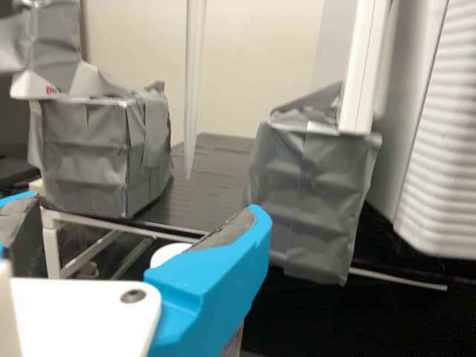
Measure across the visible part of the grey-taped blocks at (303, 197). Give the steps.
Physical size ~ 16.3 cm
Opposite edges: (284, 273), (332, 85)
Apparent size = sqrt((332 - 284)**2 + (273 - 85)**2) = 194 px
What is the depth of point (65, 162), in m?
0.306
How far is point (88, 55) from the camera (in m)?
1.029
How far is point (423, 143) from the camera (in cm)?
21.5
